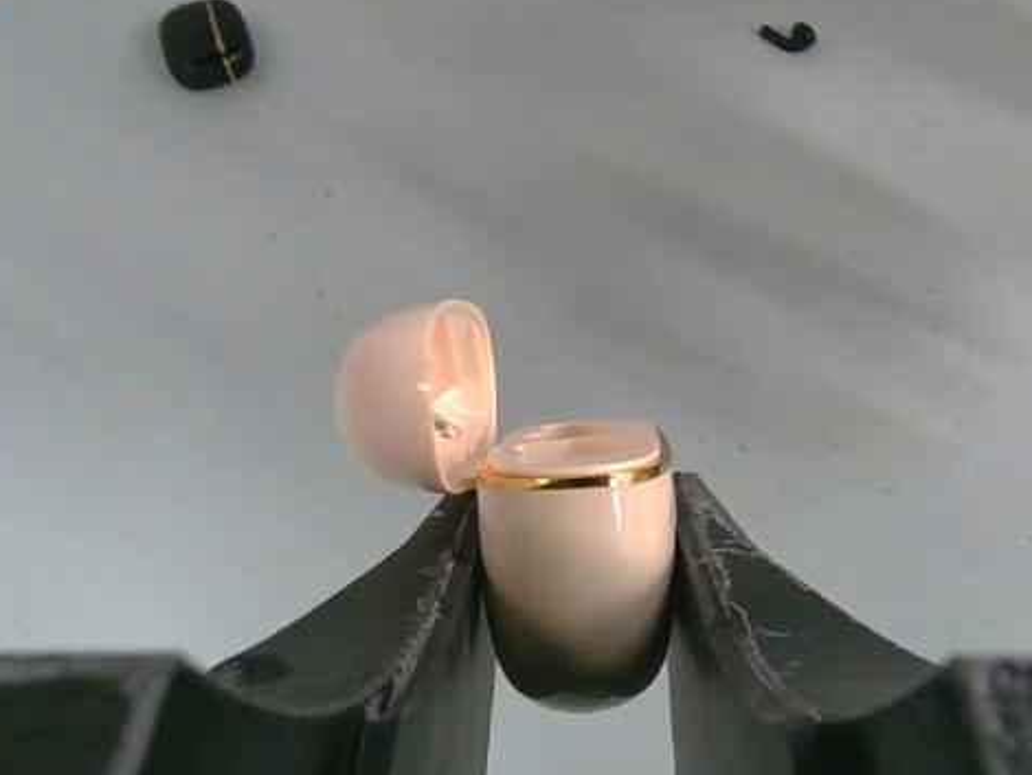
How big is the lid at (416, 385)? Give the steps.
Physical span ≈ 2.0 cm
Edge pixels: (416, 308), (416, 484)
Span in the image = 484 − 308 = 176 px
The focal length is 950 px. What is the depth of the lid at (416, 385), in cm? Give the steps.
Depth = focal length × physical span / span in the image = 950 × 2.0 / 176 = 10.8 cm
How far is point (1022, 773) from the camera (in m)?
0.031
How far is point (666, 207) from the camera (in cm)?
46.5
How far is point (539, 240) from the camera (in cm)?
45.3
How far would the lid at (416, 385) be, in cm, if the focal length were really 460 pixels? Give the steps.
Depth = focal length × physical span / span in the image = 460 × 2.0 / 176 = 5.2 cm
